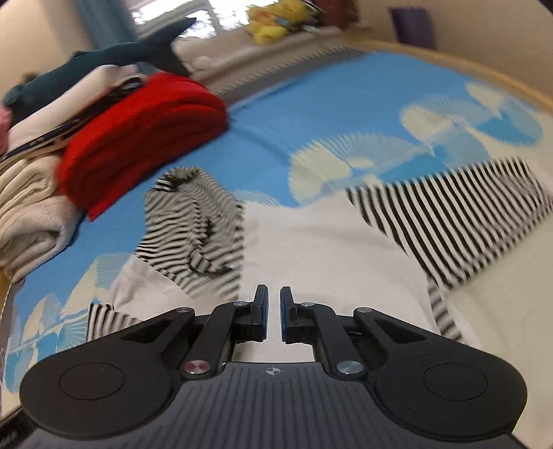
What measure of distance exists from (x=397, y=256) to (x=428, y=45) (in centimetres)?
130.0

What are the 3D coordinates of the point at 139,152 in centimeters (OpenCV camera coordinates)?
(-39.8, -23.7, 67.7)

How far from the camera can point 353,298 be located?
290mm

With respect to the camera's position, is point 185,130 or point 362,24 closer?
point 185,130

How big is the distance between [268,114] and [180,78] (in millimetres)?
331

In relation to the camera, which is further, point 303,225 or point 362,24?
point 362,24

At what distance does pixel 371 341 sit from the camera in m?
0.07

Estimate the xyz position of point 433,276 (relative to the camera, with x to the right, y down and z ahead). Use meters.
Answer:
(0.187, 0.052, 0.257)

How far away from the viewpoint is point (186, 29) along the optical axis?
0.62 metres

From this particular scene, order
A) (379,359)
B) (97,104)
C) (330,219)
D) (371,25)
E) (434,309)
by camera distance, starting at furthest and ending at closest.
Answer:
(371,25), (97,104), (330,219), (434,309), (379,359)

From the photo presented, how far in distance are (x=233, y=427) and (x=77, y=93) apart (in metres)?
0.94

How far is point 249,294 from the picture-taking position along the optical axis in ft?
1.14

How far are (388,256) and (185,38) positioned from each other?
1337 mm

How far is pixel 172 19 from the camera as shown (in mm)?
1347

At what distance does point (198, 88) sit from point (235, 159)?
306 mm

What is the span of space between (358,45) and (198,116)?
986mm

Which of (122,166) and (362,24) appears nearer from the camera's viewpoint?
(122,166)

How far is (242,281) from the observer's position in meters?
0.37

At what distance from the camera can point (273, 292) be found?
33.6 cm

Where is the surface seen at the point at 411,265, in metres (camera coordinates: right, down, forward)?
(0.166, 0.039, 0.277)

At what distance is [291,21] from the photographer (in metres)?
1.02

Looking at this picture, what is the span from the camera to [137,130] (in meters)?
0.62

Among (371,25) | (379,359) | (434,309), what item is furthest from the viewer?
(371,25)
